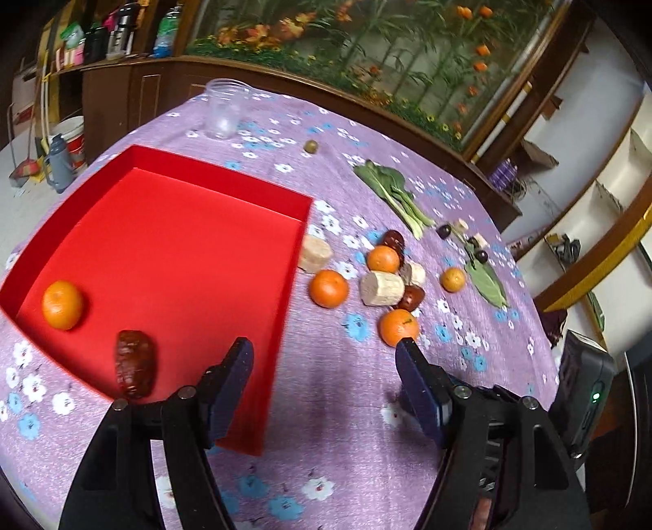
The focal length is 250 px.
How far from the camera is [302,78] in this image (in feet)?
3.145

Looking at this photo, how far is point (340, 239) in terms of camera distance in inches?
11.27

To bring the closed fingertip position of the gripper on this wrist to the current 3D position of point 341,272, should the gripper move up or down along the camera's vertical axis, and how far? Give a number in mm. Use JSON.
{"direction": "up", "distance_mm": 37}

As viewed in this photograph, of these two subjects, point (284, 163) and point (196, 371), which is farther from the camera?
point (284, 163)

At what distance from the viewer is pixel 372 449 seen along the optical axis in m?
0.154

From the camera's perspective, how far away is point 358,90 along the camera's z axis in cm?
105.2

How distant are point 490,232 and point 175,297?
2.252 ft

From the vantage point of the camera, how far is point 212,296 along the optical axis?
0.181 metres

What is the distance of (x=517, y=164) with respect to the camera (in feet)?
3.965

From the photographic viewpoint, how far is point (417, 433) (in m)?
0.174

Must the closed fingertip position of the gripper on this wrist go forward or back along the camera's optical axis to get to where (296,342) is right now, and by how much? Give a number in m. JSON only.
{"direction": "forward", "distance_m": 0.060}

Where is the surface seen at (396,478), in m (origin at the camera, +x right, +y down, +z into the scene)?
(0.056, 0.161, 0.143)

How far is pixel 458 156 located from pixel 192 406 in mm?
1656

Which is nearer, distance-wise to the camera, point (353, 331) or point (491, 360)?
point (353, 331)

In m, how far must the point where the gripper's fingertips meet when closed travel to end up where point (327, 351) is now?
0.070

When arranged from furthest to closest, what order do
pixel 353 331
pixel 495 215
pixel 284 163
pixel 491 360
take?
pixel 495 215, pixel 284 163, pixel 491 360, pixel 353 331

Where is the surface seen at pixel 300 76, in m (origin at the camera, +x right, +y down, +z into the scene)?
(-0.123, -0.998, 0.971)

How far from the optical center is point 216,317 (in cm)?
17.3

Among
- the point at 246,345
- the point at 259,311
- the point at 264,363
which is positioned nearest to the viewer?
the point at 246,345

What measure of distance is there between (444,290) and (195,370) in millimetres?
306

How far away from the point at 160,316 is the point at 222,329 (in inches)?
1.94

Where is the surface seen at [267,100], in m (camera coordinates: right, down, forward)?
(-0.138, -0.420, 0.487)

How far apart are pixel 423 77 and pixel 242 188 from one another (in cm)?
139.1

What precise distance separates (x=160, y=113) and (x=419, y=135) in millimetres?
1481

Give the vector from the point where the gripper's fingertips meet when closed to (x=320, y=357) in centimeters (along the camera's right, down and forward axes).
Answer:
(-0.3, 3.0, 5.9)

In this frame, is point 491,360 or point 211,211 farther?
point 491,360

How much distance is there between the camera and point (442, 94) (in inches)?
41.33
